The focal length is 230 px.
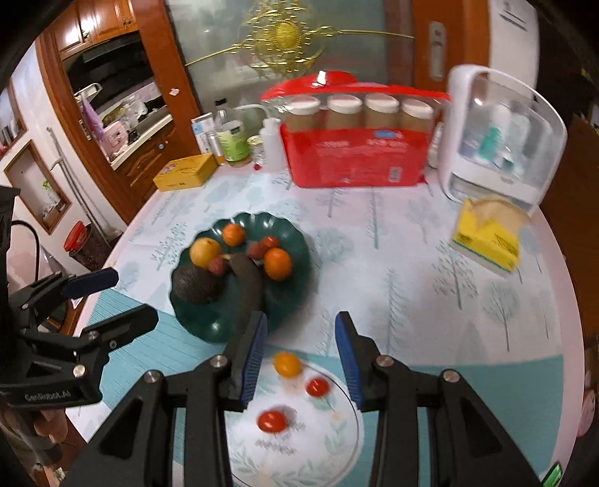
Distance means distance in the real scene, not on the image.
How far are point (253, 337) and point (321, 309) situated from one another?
0.746ft

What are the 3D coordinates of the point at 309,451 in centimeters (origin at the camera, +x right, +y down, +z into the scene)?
(1.0, 23.3, 20.1)

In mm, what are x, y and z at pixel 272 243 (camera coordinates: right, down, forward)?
(-44, -22, 359)

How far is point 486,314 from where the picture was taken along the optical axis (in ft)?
0.841

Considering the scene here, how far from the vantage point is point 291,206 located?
44.2 cm

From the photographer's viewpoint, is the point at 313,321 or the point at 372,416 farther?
the point at 313,321

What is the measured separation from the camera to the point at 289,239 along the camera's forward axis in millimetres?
371

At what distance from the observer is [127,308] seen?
0.354 m

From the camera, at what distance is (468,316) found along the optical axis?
26.3 cm

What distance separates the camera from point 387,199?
1.381ft

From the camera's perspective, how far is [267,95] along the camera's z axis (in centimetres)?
31.0

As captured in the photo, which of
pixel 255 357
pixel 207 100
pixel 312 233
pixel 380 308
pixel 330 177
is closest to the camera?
pixel 255 357

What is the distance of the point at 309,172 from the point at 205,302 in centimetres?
30.1

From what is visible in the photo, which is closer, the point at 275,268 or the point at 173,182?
the point at 275,268

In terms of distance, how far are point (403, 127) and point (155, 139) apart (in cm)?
156.9

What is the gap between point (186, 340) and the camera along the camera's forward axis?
12.09 inches

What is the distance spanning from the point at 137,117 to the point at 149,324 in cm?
173.7

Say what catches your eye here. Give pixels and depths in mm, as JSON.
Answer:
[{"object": "white plate", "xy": [337, 431], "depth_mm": 214}]
